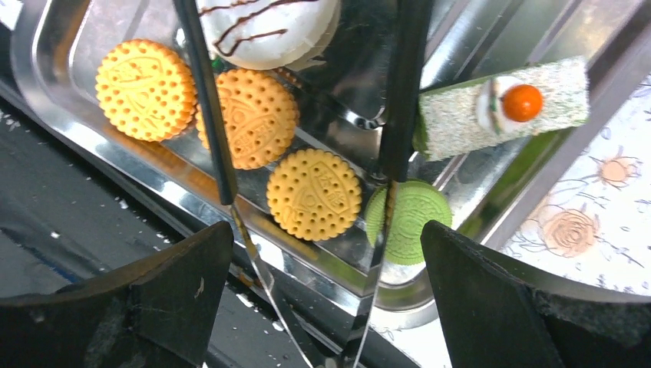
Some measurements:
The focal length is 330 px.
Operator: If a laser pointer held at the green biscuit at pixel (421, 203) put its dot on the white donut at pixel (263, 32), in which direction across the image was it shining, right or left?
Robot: left
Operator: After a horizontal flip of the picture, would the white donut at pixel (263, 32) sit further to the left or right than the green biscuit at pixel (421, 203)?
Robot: right
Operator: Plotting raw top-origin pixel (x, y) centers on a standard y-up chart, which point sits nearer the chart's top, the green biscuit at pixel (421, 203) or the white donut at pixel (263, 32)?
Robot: the green biscuit
